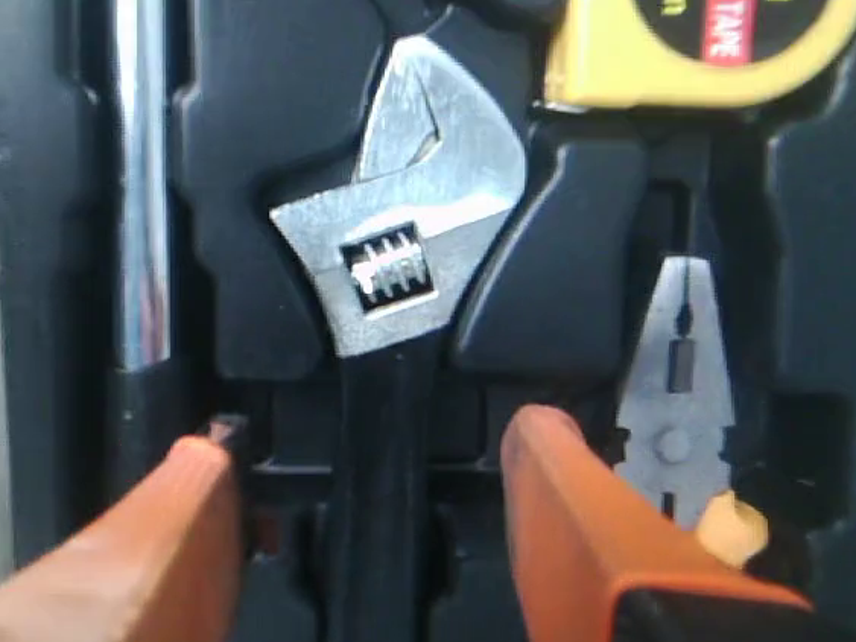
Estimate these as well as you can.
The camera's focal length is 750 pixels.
Which sideways nudge to the adjustable wrench at (396, 254) is the risky one with the yellow tape measure at (710, 11) nearby, right or left from the camera's view? -> right
If the image were flipped top-to-bottom, would the adjustable wrench at (396, 254) lie to the right or left of the yellow tape measure at (710, 11)? -> left
